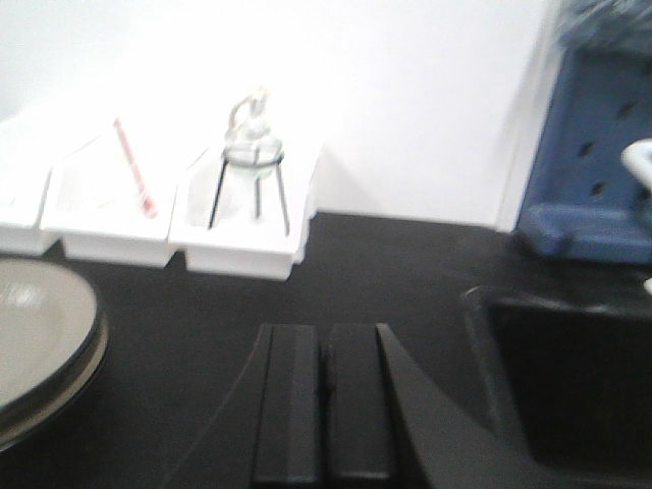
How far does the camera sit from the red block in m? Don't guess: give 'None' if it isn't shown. None
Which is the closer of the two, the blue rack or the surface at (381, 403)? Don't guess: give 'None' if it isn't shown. The surface at (381, 403) is closer to the camera.
